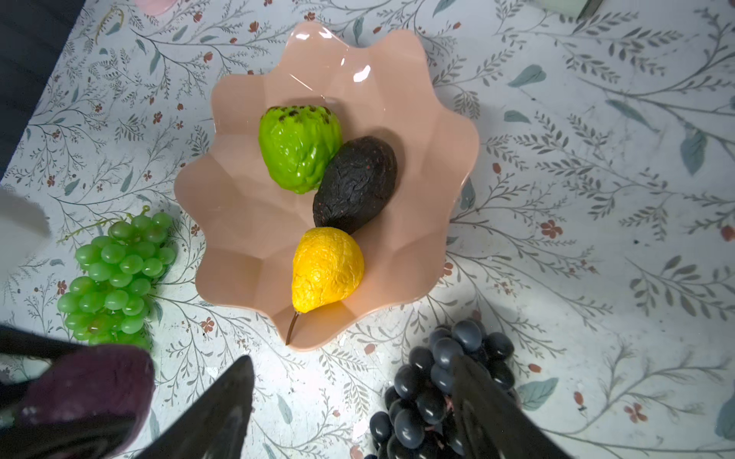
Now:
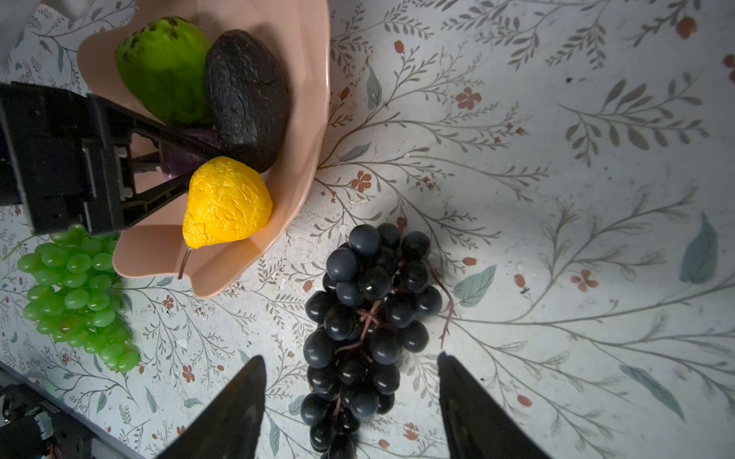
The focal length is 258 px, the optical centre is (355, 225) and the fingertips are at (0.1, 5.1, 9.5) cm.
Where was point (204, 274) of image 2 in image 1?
[298, 330]
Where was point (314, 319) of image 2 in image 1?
[402, 393]
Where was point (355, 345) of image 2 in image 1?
[432, 428]
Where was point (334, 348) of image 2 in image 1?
[424, 430]
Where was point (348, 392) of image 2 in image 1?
out of view
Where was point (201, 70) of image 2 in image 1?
[333, 150]
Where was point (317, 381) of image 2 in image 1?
[397, 458]
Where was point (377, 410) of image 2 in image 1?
out of view
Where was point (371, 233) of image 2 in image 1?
[477, 331]
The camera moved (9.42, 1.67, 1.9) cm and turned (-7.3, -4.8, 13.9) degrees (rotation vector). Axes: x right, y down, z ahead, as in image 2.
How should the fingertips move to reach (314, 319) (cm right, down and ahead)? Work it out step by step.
Match in image 1: (402, 393)
Lens distortion: small
Corrected for the turn = (402, 393) rotated by (7.3, 4.8, -13.9) degrees = (454, 336)
Disparity in x = 454 - 314 = 140 px
Pixels from centre = 454 - 355 = 99 px
Depth = (focal length * move right - pixels from centre * move ahead) / disparity = (258 * 9.42 - 99 * 1.9) / 140 = (2430.36 - 188.1) / 140 = 2242.26 / 140 = 16.0 cm
Right of the camera ≈ -2.6 cm
Down from the camera ≈ 5.5 cm
From the fingertips = (right, down, depth) - fingertips = (-2.6, 5.5, 16.0) - (0.1, 5.1, 9.5) = (-2.7, 0.4, 6.5) cm
Is that point where the fingertips would close? no
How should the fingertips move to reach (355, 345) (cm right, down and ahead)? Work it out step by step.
Match in image 1: (432, 428)
Lens distortion: small
Corrected for the turn = (432, 428) rotated by (7.3, 4.8, -13.9) degrees = (490, 361)
Disparity in x = 490 - 355 = 135 px
Pixels from centre = 490 - 355 = 135 px
Depth = (focal length * move right - pixels from centre * move ahead) / disparity = (258 * 9.42 - 135 * 1.9) / 135 = (2430.36 - 256.5) / 135 = 2173.86 / 135 = 16.1 cm
Right of the camera ≈ 0.0 cm
Down from the camera ≈ 7.0 cm
From the fingertips = (right, down, depth) - fingertips = (0.0, 7.0, 16.1) - (0.1, 5.1, 9.5) = (-0.1, 1.9, 6.6) cm
Is that point where the fingertips would close? no
